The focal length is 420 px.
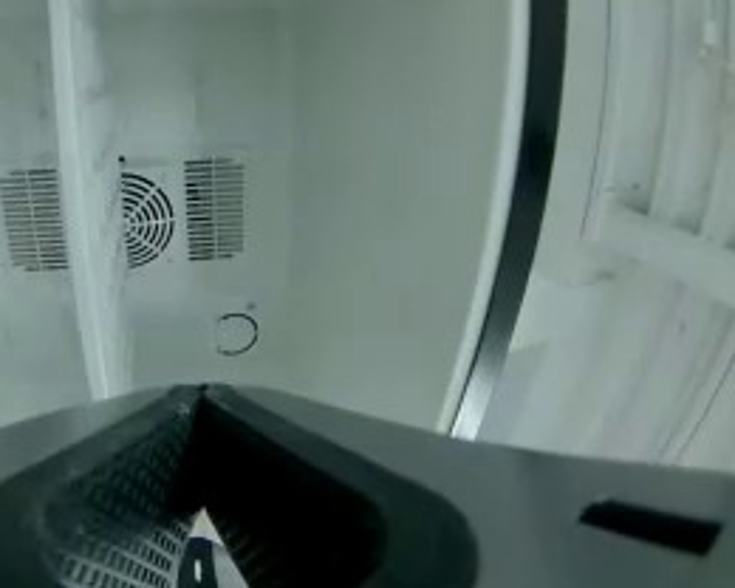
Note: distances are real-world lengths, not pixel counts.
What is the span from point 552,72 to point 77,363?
1.297 ft

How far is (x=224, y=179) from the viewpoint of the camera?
1.010ft

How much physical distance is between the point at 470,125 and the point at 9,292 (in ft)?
1.141

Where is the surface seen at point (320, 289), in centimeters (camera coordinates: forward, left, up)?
(33.0, 3.4, 0.3)

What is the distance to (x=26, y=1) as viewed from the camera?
0.167 m

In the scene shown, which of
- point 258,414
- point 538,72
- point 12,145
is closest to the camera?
point 258,414

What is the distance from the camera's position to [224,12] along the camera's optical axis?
24.7 cm

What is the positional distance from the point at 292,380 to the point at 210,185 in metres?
0.207

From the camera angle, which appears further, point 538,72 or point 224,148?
point 224,148

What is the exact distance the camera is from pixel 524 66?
144 millimetres

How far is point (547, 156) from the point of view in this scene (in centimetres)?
16.4

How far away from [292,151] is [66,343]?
0.847 feet

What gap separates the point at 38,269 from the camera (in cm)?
27.0

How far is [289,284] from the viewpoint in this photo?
380 mm

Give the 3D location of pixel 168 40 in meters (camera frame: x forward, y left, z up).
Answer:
(0.238, 0.129, 0.176)

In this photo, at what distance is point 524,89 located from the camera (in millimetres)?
148

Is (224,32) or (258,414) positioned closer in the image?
(258,414)
